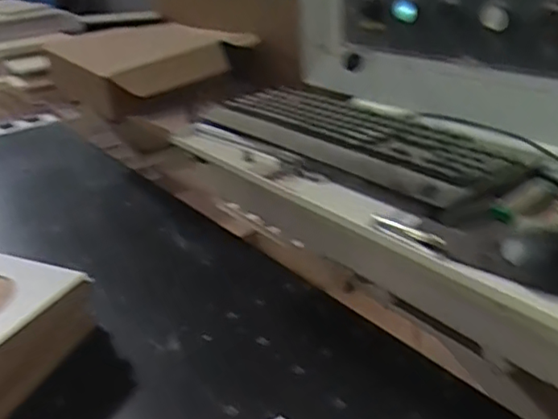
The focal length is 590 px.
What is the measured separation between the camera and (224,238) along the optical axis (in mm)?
959

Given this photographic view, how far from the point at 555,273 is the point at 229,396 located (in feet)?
1.251

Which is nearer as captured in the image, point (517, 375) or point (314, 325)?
point (314, 325)

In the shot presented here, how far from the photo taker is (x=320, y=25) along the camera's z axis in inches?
35.00

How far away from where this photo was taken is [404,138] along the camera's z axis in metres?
0.676

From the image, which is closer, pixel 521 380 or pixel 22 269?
pixel 22 269

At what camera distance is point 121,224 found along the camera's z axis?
3.675 feet

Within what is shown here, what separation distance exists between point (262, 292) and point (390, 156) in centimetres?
31.0

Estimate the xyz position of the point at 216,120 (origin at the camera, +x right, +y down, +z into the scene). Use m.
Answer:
(-0.090, -0.128, 0.853)

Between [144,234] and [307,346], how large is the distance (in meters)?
0.454

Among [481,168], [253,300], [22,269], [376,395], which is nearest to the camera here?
[481,168]

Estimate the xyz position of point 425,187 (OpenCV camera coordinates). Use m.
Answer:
(0.141, -0.021, 0.573)

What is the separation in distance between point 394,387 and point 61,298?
399mm

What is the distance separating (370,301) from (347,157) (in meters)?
0.941

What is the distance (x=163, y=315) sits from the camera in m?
0.835

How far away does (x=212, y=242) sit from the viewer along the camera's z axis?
37.64 inches

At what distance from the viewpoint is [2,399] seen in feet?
2.094

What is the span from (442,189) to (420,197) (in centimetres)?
2.3

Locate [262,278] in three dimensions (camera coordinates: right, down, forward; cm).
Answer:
(-2.4, 10.1, 87.1)

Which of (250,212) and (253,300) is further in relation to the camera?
(250,212)

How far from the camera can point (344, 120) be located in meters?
0.759

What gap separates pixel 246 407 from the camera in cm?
65.4

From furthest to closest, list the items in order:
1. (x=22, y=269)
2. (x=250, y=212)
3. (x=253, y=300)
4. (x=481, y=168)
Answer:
(x=250, y=212) → (x=253, y=300) → (x=22, y=269) → (x=481, y=168)
